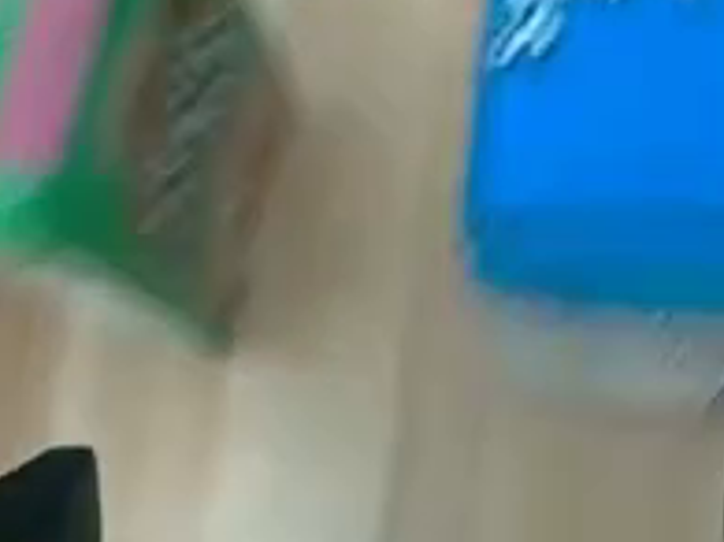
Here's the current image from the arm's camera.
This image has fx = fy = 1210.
Input: How far back from the lens is the point at (x=239, y=443)?
1. 22.6 inches
2. 12.0 inches
3. 42.3 inches
Output: 2
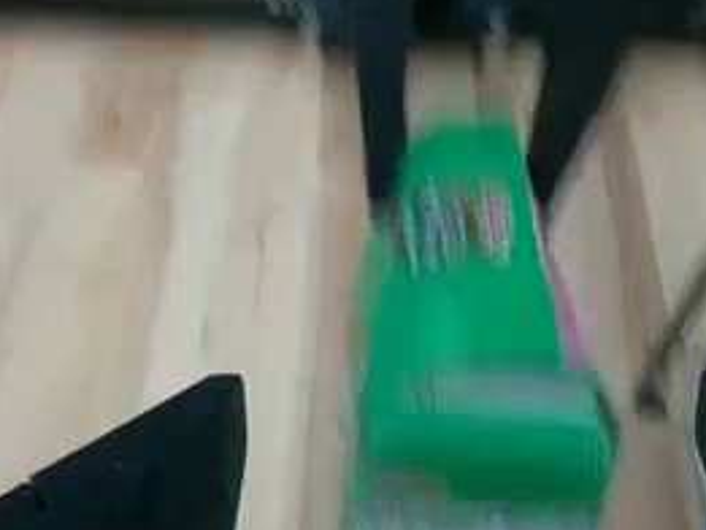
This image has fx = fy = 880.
Input: How far back from the lens is the point at (x=683, y=223)?
1. 29.9 inches
2. 17.9 inches
Output: 2
